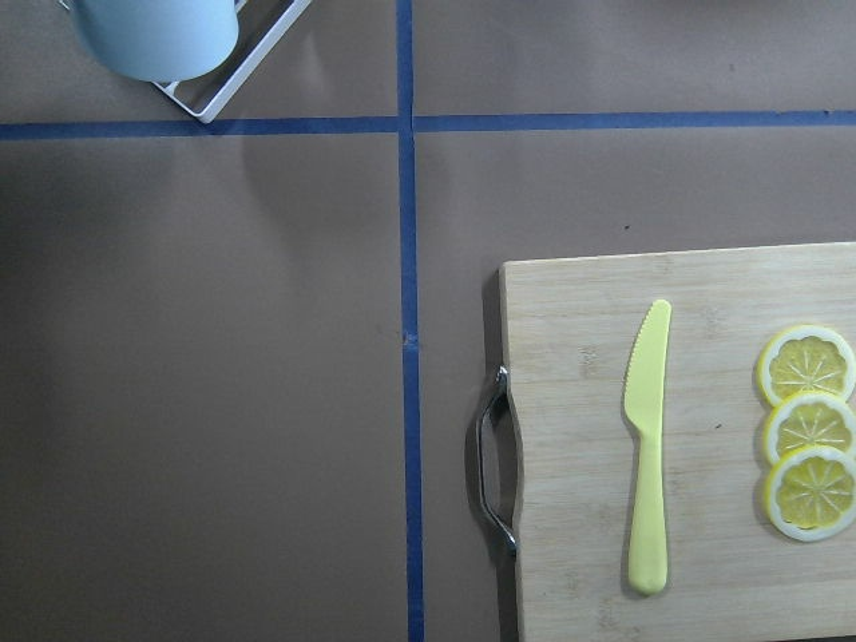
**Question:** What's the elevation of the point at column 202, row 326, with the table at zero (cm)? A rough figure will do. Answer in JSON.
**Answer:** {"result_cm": 0}

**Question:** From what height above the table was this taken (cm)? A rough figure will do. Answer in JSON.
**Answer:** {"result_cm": 38}

